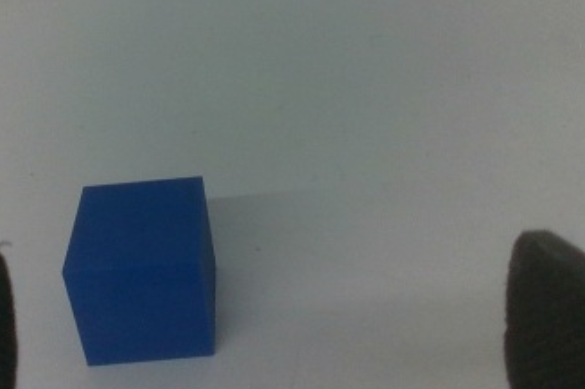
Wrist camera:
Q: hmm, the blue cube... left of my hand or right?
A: left
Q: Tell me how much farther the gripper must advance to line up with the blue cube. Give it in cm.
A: 14.5 cm
